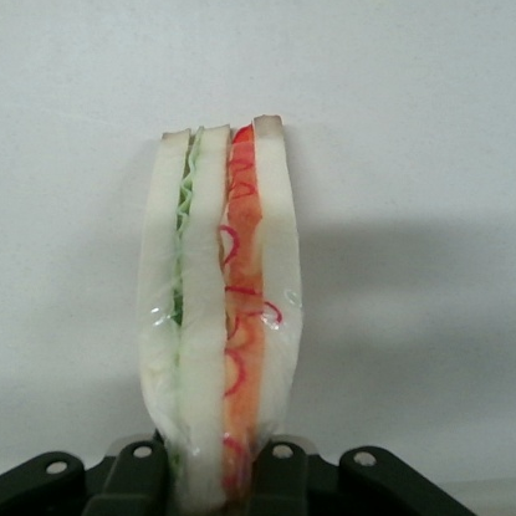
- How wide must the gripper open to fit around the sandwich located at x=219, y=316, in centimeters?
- Maybe 4.6 centimeters.
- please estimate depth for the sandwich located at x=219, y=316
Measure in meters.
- Maybe 0.131 meters.
